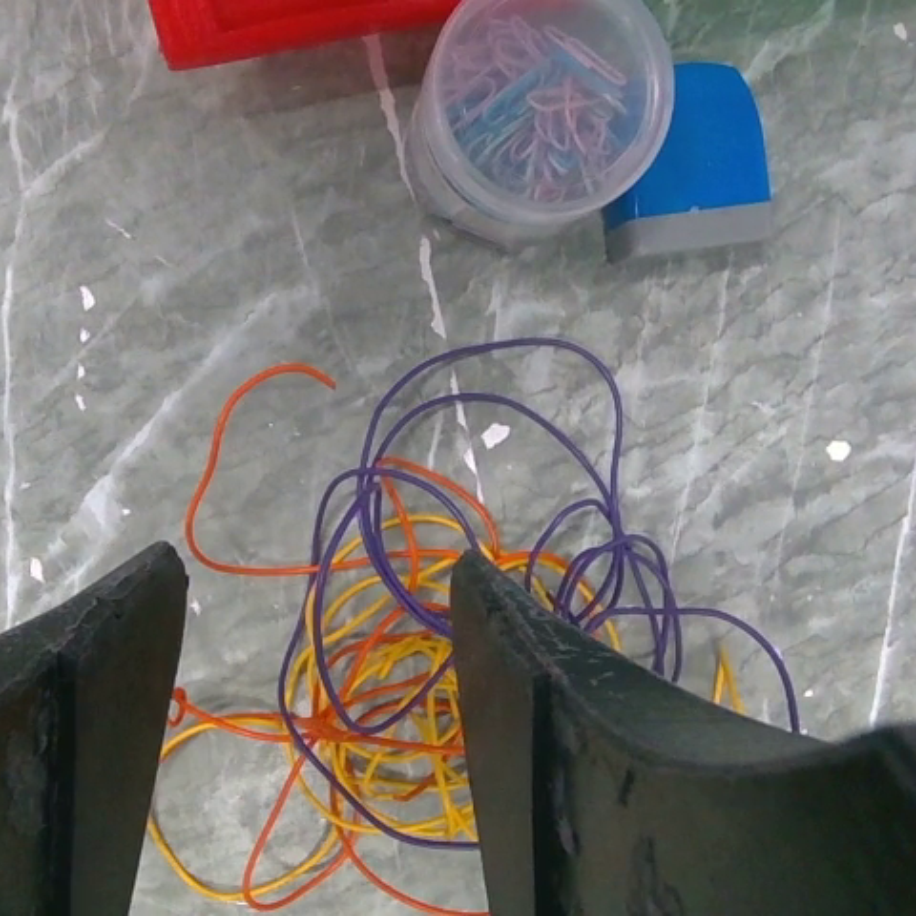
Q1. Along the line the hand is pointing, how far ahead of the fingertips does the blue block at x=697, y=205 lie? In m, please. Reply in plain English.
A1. To be level with the blue block at x=697, y=205, the gripper must still advance 0.122 metres.

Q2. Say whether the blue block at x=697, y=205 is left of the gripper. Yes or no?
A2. No.

